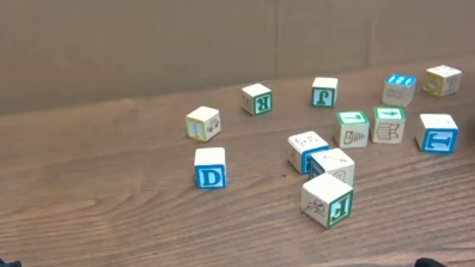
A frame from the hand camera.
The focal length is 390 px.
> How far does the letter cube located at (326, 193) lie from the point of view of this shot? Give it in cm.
32.8cm.
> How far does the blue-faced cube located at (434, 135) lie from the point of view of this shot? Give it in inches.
15.9in.
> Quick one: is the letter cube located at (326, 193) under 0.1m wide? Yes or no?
Yes.
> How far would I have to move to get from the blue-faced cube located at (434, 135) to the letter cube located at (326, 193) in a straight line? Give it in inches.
6.5in.
